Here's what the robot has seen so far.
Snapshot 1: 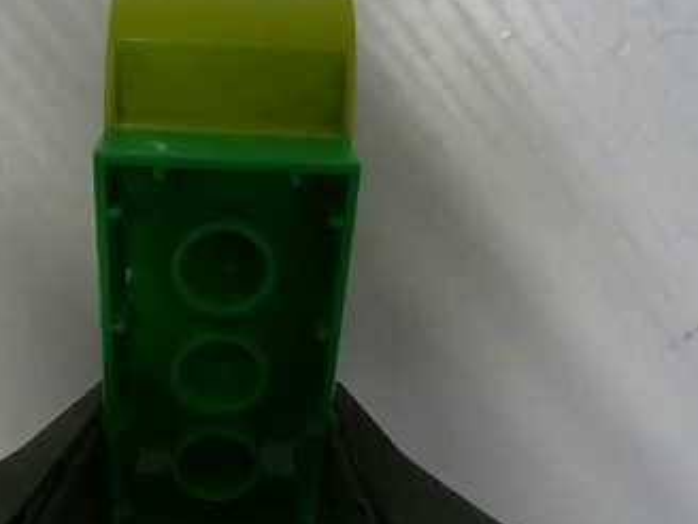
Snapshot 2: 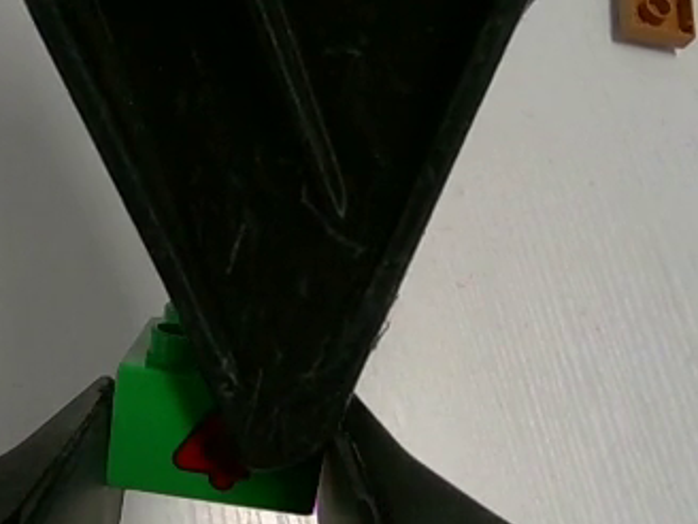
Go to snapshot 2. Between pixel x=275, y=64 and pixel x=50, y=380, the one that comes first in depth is pixel x=275, y=64.
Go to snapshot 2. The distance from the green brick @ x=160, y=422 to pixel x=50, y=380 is 182mm.
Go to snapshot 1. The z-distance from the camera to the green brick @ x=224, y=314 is 110mm.
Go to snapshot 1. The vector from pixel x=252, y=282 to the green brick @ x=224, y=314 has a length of 6mm.
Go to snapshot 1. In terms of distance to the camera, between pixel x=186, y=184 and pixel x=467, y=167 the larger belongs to pixel x=467, y=167.
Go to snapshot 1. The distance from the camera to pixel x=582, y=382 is 164mm.
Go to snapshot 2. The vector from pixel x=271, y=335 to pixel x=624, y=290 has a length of 279mm.
